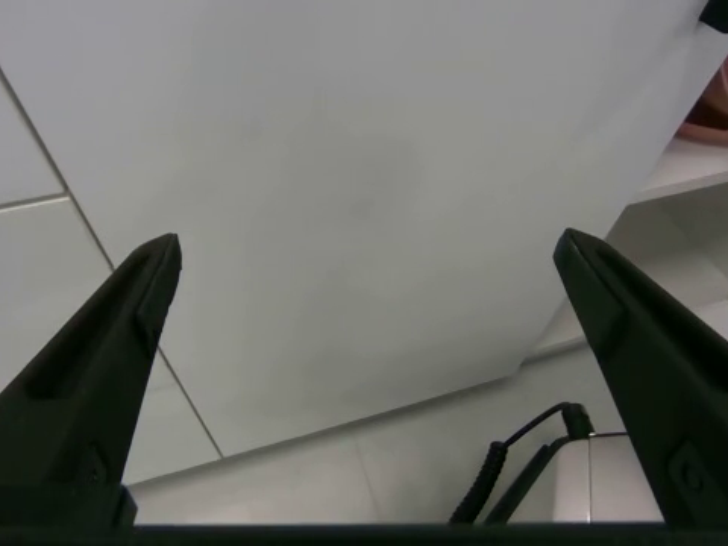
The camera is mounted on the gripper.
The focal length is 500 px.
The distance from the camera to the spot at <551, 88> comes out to 226 millimeters.
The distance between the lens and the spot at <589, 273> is 113 millimeters.
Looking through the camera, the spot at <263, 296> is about 280 millimeters away.
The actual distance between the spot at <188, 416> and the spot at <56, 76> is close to 299 millimeters.
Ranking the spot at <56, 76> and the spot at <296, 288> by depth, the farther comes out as the spot at <296, 288>.
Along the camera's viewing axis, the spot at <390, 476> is 618 millimeters out.
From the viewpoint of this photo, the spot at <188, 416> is 384 millimeters away.
